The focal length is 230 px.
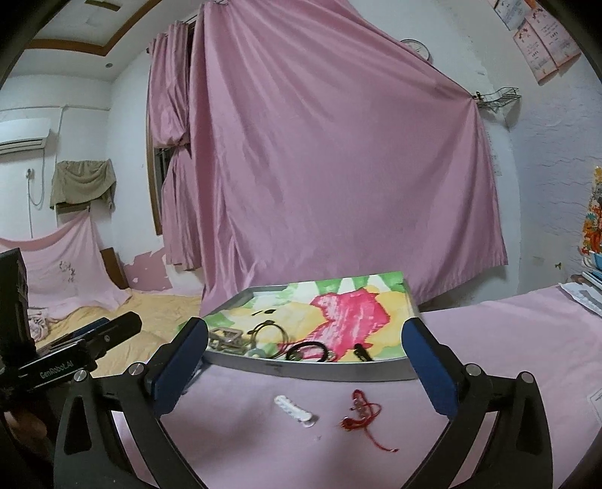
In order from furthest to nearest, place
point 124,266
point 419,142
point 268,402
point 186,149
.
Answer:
point 124,266 > point 186,149 > point 419,142 > point 268,402

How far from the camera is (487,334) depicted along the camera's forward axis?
0.225 m

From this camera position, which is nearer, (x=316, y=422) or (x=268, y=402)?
(x=316, y=422)

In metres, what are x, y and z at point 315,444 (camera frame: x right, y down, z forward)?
(0.011, 0.168, 0.153)

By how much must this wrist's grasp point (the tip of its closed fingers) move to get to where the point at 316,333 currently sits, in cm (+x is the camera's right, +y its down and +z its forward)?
(2.1, 8.6, 21.3)

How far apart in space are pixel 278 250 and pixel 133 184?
1.722 metres

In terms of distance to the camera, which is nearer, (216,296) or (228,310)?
(228,310)

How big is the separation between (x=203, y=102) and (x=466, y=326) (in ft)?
5.000

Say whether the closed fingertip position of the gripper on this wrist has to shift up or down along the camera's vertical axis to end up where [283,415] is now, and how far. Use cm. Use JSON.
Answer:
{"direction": "down", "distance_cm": 12.7}

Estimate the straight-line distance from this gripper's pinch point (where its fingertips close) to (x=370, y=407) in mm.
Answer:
142

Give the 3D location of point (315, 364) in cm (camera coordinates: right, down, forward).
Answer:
(1.4, 11.7, 22.6)

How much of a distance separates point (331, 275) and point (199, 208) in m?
0.764

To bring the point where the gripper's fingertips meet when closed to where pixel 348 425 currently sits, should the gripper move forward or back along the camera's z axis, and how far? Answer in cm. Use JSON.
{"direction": "forward", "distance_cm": 3.4}

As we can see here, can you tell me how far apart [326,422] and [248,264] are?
0.957 meters

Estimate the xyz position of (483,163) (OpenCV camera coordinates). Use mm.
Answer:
(879, -440, 800)

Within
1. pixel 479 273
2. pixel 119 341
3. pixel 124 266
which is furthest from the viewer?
pixel 124 266

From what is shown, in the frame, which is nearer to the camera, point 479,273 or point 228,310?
point 228,310

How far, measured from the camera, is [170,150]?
153.0 cm

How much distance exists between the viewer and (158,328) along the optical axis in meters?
1.123

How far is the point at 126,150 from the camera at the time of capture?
1.654 meters

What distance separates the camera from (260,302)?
49.6 cm

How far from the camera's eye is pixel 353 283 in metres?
0.447

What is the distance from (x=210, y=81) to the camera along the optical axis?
40.52 inches

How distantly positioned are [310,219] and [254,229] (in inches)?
10.86

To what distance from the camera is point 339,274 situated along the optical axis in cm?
107.1

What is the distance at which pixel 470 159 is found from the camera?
804 mm

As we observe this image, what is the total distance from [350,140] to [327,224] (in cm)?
41.8
